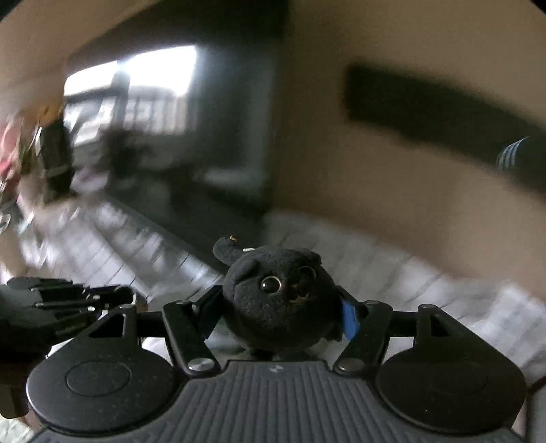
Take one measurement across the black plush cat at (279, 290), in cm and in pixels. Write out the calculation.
Actual size: about 5.1 cm
Edge pixels: (224, 300), (333, 282)
Size in pixels = sqrt((333 - 224)^2 + (300 - 282)^2) = 110 px
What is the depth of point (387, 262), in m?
0.327
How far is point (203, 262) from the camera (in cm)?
38.0
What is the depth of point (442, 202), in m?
0.281
